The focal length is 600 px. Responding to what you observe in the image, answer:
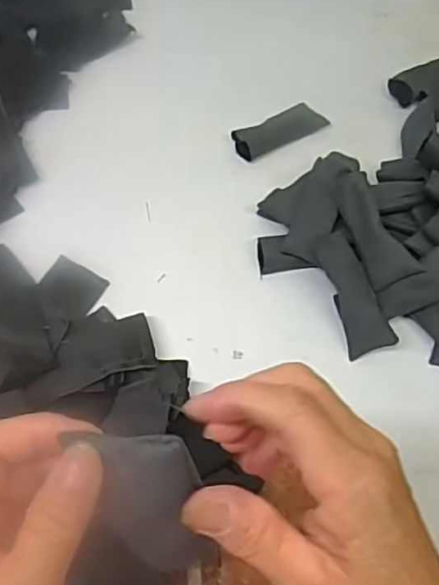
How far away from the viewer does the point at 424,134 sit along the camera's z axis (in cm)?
64.1

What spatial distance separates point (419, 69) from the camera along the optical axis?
27.67 inches

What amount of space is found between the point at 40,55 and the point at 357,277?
43.9cm

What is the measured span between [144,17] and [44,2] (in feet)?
0.397

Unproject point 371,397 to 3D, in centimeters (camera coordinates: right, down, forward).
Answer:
(12.9, 8.9, 51.6)

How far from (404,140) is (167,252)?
290 millimetres

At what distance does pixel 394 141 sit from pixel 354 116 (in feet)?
0.176

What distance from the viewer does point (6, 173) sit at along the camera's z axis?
566 mm

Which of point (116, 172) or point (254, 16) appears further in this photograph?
point (254, 16)

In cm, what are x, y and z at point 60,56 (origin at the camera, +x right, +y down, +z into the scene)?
(-18.3, -27.2, 67.7)

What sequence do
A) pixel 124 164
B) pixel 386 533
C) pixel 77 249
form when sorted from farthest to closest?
pixel 124 164 → pixel 77 249 → pixel 386 533

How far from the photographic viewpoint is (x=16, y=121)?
620mm

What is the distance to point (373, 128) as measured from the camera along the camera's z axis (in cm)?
65.9

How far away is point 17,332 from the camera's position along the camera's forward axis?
49.3 cm

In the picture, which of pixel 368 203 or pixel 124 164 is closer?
pixel 368 203

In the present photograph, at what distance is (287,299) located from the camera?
55.4cm

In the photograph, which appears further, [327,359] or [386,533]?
[327,359]

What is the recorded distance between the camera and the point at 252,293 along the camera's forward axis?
0.554 meters

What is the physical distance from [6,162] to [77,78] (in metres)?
0.166

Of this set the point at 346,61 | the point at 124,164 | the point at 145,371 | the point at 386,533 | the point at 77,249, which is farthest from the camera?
the point at 346,61

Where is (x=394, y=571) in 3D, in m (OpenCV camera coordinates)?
(0.057, 0.092, 0.201)

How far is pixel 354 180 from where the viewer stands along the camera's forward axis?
55.0 centimetres

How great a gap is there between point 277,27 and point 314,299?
1.279 ft
